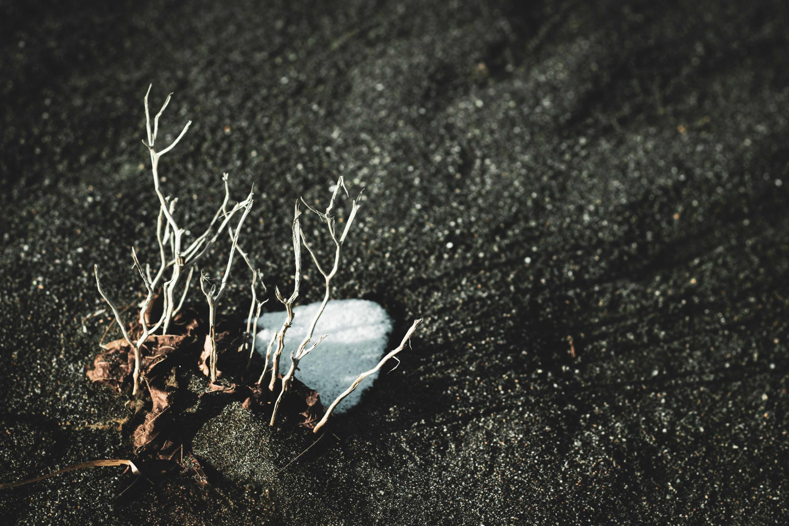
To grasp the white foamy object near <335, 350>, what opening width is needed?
3.8 centimetres
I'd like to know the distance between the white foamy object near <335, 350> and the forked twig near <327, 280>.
5.3 centimetres
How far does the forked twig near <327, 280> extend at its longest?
7.0 centimetres
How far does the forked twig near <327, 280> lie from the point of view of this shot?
14.4 centimetres
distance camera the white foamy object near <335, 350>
19.1 centimetres
